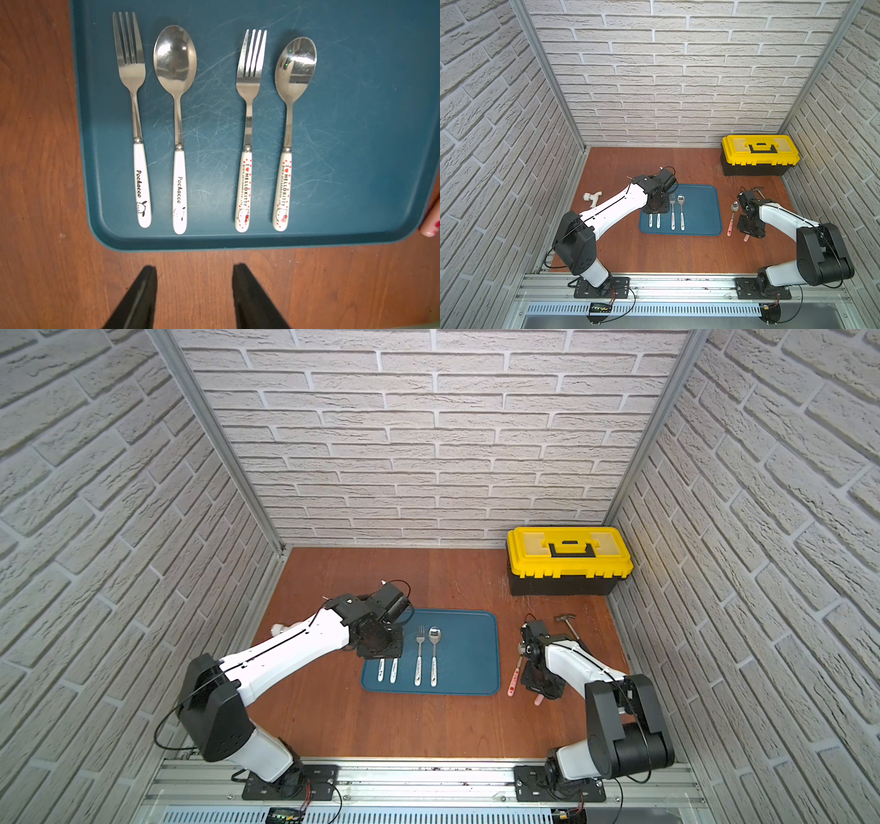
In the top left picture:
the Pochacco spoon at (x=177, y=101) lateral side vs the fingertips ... left
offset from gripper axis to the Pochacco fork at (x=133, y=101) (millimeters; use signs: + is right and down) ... -59, -50
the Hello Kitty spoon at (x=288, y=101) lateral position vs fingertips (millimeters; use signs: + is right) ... 89
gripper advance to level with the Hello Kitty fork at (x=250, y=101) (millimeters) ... 128
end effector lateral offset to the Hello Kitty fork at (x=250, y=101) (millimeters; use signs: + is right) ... 51
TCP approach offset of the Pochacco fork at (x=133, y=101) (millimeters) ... 118
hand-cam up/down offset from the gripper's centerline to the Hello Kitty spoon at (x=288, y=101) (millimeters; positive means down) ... -47
